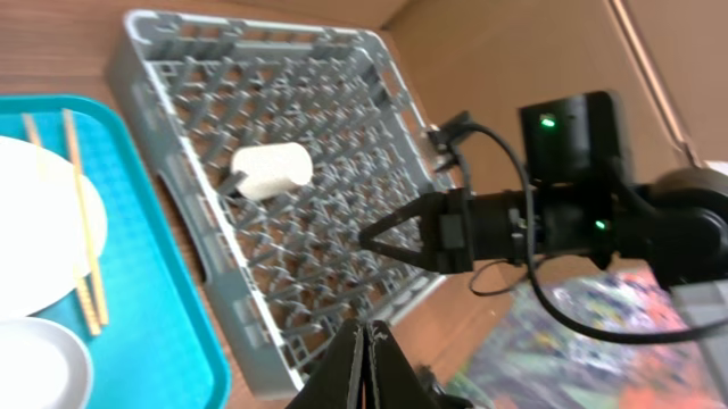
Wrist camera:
Cropping away the half of the image without the part of the teal tray at pixel (160, 365), which half would be kept, right or left?

Left.

Is a rightward sweep from the image centre the one that risks meeting the plate at pixel (41, 227)?

No.

